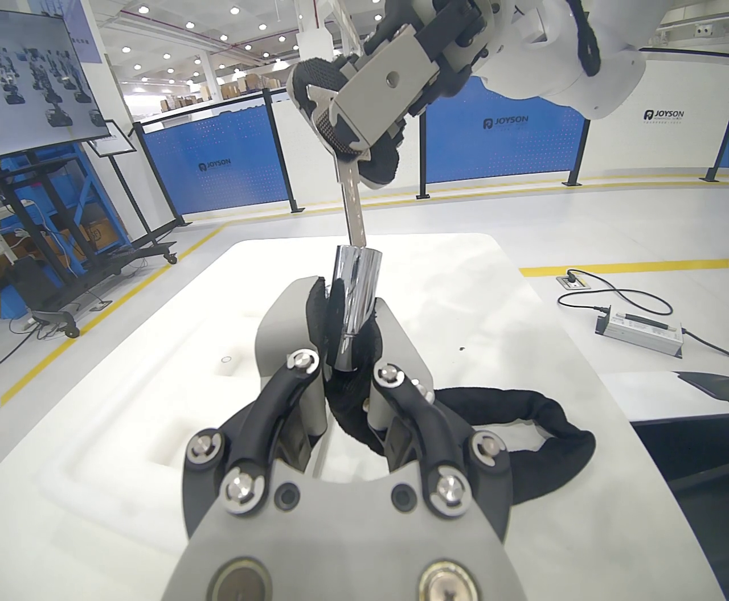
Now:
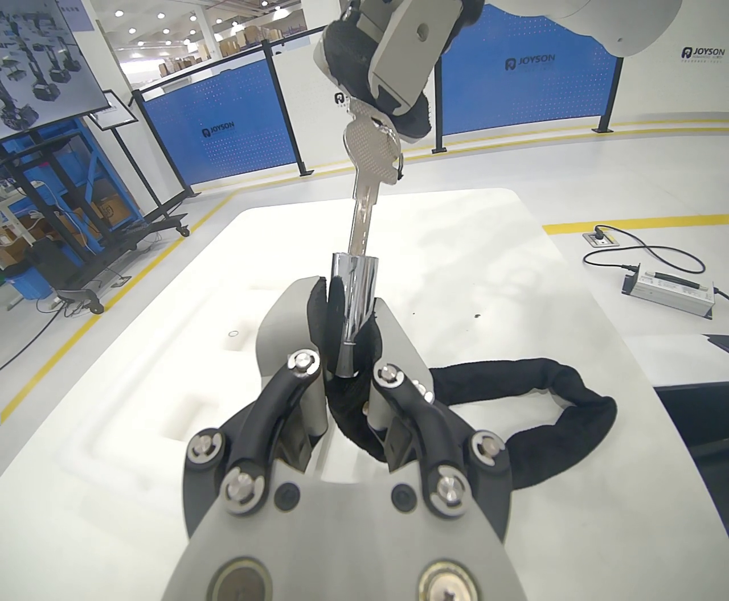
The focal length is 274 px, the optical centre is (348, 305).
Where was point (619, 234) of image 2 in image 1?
[590, 278]
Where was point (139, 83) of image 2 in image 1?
[140, 116]
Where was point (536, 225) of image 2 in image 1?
[514, 267]
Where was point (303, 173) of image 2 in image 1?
[294, 210]
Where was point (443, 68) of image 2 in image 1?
[428, 124]
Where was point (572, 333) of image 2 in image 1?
[549, 366]
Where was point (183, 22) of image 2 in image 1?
[188, 64]
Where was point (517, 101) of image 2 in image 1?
[493, 156]
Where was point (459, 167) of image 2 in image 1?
[442, 213]
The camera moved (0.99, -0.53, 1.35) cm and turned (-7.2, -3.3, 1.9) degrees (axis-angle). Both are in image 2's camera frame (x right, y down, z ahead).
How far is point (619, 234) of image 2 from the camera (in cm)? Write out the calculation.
Match in image 1: (590, 278)
Lens distortion: too large to triangulate
Depth by eye ≈ 123.3 cm
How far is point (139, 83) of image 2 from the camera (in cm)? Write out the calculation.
Match in image 1: (140, 116)
Lens distortion: too large to triangulate
Depth by eye ≈ 289.1 cm
